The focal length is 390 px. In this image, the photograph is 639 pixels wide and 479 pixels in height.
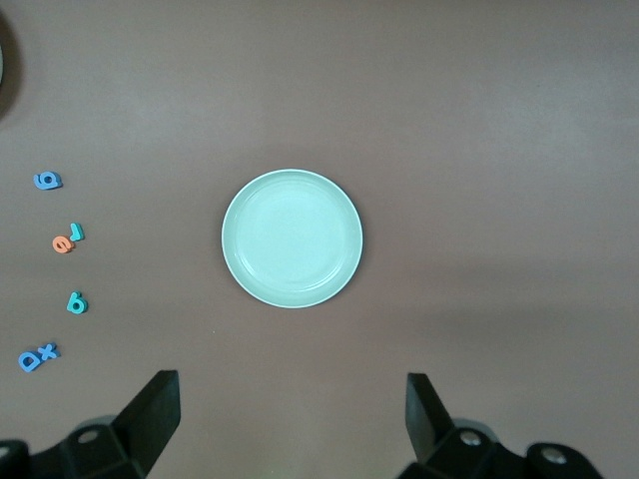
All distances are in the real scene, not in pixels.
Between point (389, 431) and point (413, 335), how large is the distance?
169 millimetres

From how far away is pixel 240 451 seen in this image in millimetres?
634

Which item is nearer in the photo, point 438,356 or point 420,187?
point 420,187

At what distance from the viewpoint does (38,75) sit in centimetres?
53.5

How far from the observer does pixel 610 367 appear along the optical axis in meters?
0.60

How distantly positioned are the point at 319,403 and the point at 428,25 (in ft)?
1.90

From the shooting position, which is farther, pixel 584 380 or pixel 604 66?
pixel 584 380

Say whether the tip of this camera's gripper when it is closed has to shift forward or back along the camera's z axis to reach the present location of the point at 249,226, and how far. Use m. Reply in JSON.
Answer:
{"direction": "forward", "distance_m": 0.396}

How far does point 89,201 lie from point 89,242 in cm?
6.3

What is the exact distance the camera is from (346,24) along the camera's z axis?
1.698 ft

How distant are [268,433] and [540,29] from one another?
2.360ft

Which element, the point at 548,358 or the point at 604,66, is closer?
the point at 604,66

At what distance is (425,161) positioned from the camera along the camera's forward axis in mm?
547

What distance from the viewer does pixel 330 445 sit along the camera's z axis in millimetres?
628

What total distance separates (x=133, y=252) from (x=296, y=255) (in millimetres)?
246

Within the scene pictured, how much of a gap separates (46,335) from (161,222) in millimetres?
268

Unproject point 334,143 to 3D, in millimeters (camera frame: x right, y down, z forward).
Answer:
(18, -138, 545)

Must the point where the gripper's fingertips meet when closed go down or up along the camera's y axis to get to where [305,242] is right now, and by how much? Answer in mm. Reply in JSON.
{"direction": "up", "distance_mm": 57}

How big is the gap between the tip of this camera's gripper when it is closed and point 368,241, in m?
0.42

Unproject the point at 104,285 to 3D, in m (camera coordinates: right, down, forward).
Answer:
(-0.333, 0.069, 0.588)

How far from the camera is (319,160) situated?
0.55m

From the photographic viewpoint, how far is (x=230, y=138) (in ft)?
1.79

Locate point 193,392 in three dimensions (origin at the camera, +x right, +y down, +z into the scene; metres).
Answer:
(-0.207, 0.243, 0.617)

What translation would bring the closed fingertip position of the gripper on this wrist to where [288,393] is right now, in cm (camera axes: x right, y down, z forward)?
(-4.3, 18.3, 45.0)

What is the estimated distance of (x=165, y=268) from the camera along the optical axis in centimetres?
58.2
